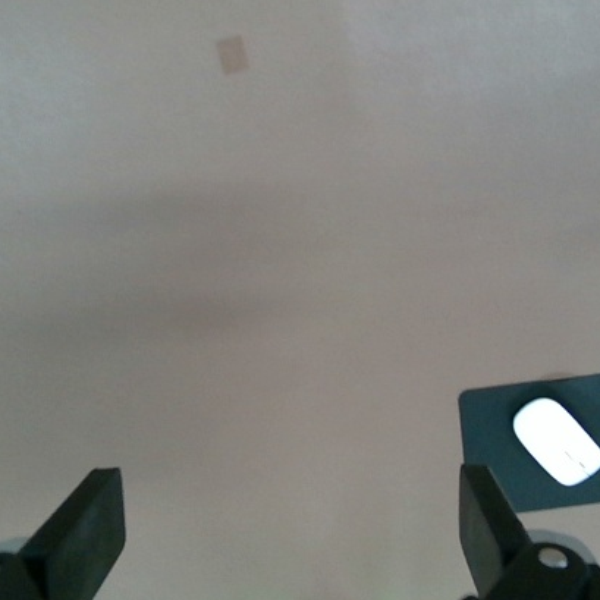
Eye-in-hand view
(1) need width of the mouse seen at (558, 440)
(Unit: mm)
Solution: Just about 59 millimetres.
